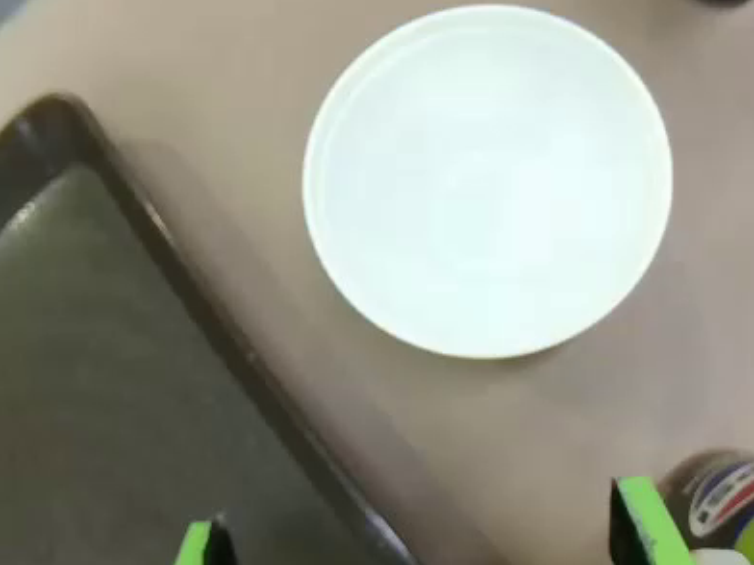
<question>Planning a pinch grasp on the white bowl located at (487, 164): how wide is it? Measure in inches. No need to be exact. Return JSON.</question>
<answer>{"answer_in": 4}</answer>
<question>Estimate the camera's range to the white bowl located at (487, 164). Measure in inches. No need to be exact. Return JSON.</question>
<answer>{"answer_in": 8}</answer>
